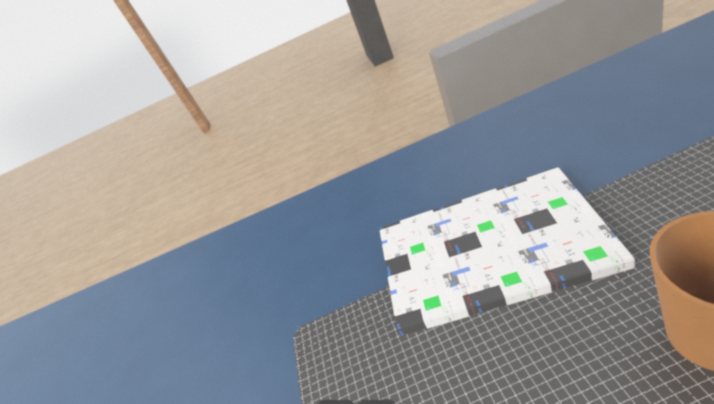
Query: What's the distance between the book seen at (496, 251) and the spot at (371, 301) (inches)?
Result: 5.2in
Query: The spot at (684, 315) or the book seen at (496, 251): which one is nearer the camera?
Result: the spot at (684, 315)
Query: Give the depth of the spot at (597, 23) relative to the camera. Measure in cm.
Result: 142.0cm
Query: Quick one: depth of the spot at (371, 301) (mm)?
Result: 438mm
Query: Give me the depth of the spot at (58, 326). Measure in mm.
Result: 619mm
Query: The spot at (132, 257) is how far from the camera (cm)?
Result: 222.6cm
